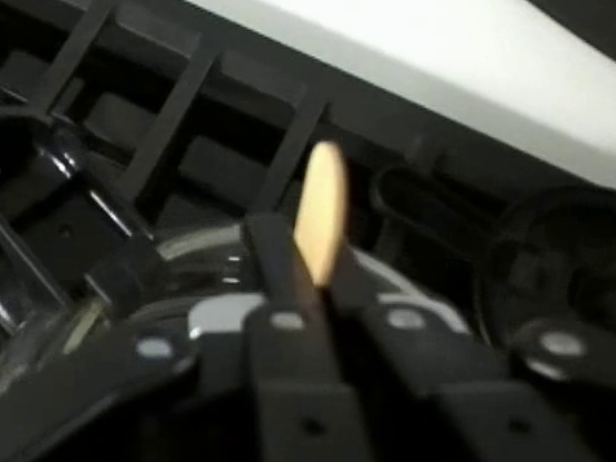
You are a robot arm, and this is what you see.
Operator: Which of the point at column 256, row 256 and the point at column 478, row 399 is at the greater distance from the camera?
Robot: The point at column 256, row 256
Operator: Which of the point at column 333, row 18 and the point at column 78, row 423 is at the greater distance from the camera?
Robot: The point at column 333, row 18
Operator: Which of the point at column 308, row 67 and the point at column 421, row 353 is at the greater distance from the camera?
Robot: The point at column 308, row 67
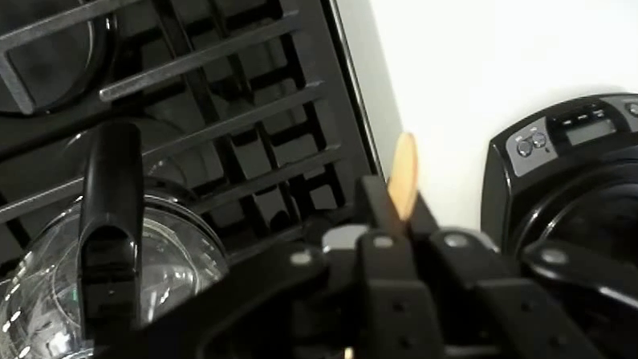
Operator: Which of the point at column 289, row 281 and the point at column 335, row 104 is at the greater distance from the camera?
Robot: The point at column 335, row 104
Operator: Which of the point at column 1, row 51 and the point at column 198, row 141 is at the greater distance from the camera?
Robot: The point at column 198, row 141
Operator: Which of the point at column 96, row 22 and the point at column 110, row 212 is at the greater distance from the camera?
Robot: The point at column 96, row 22
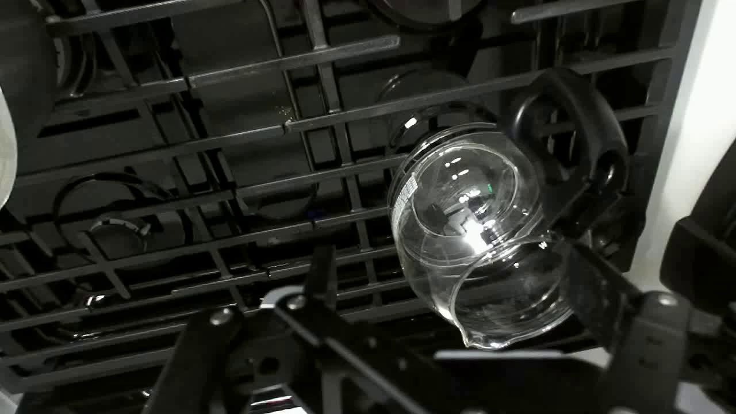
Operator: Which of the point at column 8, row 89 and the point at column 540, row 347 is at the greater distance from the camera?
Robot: The point at column 540, row 347
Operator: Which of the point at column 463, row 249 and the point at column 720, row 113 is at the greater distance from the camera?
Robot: The point at column 720, row 113
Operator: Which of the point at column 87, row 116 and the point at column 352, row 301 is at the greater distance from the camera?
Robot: The point at column 352, row 301
